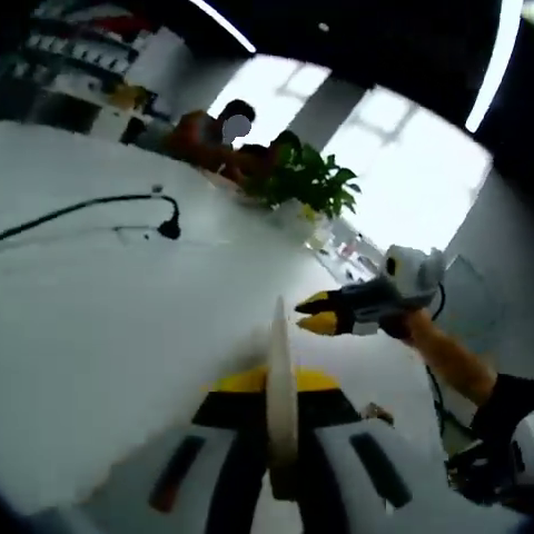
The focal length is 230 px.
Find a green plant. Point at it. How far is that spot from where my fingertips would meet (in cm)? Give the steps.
Where the fingertips would meet: at (272, 352), depth ≈ 12.4 cm
Green plant: at (304, 177), depth ≈ 87.0 cm
Ahead = object depth − fingertip depth = 87.0 − 12.4 = 74.6 cm
Right of the fingertips ≈ 10.8 cm
Down from the fingertips ≈ -38.7 cm
Distance = √(ahead² + right² + down²) = √(74.6² + 10.8² + (-38.7)²) = 84.7 cm
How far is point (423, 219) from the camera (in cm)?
206.9
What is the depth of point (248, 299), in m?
0.333
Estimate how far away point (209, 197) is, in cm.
68.1
